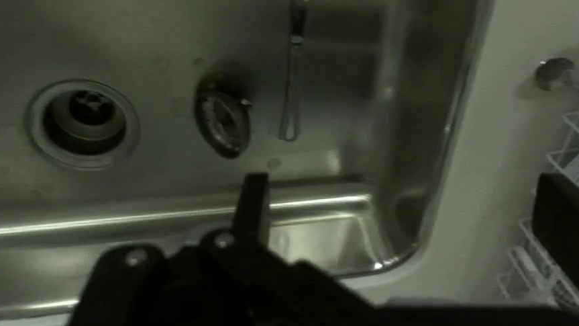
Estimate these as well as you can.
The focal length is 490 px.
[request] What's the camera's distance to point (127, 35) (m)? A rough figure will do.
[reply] around 0.50 m
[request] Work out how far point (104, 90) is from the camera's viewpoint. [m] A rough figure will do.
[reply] around 0.54 m
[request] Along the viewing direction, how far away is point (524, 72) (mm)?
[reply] around 424 mm
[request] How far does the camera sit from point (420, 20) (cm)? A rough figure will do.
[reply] around 49 cm
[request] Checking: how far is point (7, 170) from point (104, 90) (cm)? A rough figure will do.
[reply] around 16 cm
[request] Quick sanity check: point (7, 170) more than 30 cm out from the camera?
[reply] yes
